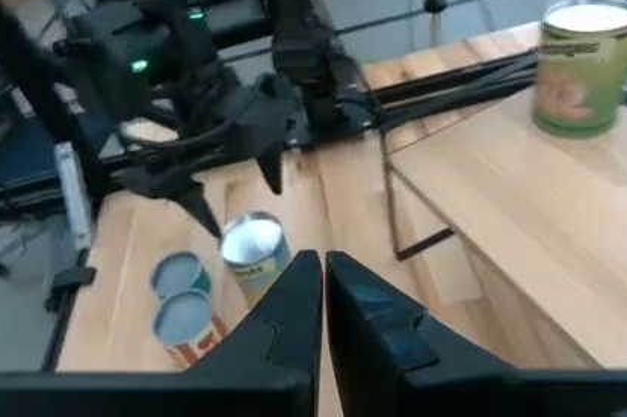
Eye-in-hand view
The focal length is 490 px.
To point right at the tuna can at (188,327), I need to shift 10.1 cm to the left and 24.7 cm down.
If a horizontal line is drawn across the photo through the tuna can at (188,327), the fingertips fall above it.
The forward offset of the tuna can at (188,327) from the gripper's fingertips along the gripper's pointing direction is 30.7 cm.
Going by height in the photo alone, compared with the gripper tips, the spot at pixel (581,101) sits higher.
